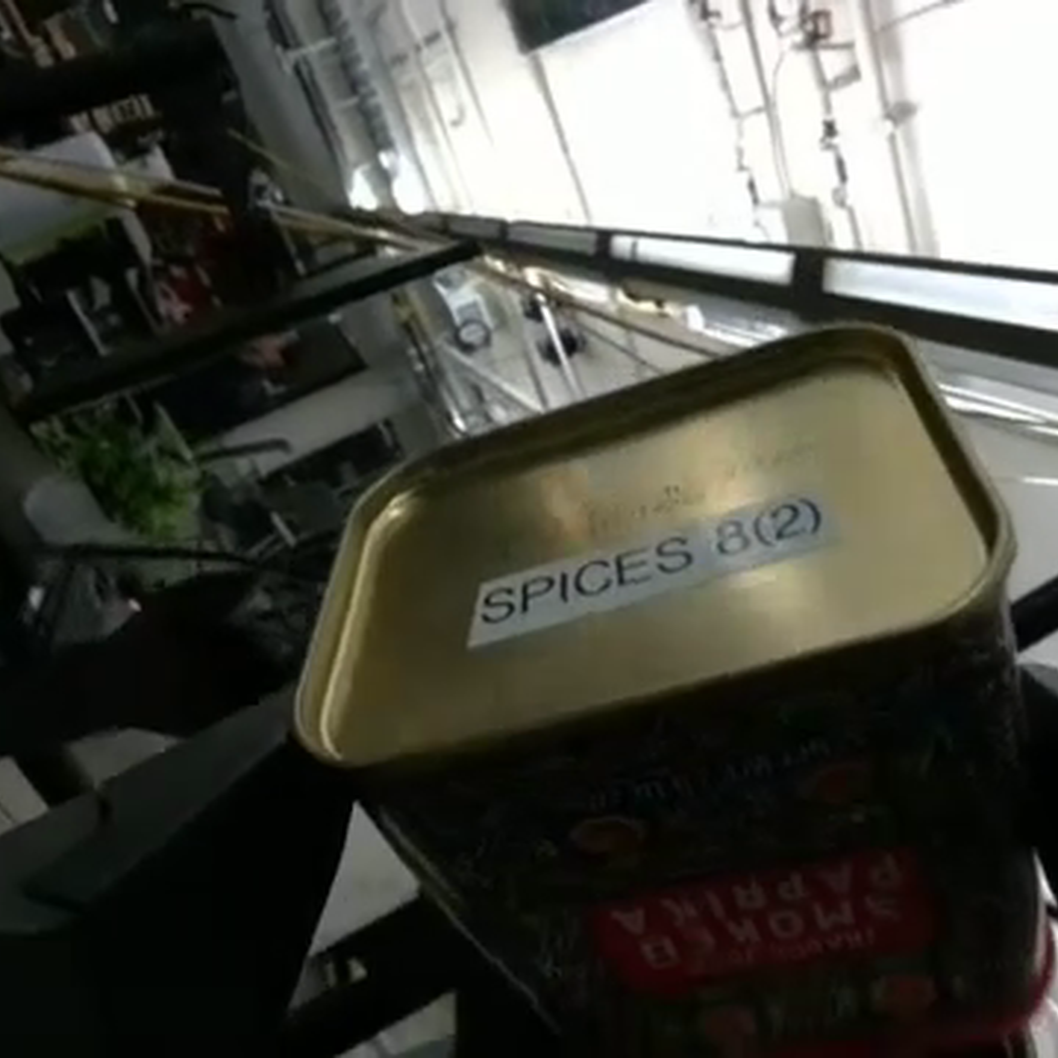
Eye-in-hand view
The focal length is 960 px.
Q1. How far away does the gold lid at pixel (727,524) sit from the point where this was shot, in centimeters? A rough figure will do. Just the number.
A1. 10

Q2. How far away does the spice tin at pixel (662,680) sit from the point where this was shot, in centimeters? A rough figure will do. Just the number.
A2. 8

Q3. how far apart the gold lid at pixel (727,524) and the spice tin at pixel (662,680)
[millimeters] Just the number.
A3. 19

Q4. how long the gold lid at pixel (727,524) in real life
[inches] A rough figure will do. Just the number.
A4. 3

